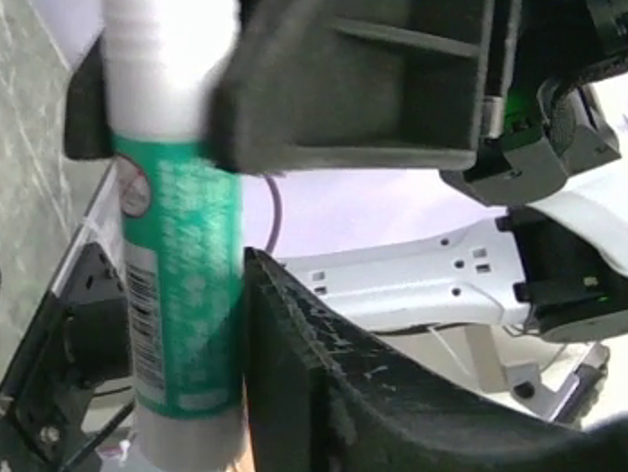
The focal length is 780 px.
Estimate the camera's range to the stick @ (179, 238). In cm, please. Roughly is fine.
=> about 12 cm
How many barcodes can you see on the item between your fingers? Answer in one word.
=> One
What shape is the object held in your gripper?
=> It is a long, straight cylinder.
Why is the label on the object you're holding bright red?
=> It isn't red; it's mostly green.
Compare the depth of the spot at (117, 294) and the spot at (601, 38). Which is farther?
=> the spot at (117, 294)
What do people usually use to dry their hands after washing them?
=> A towel
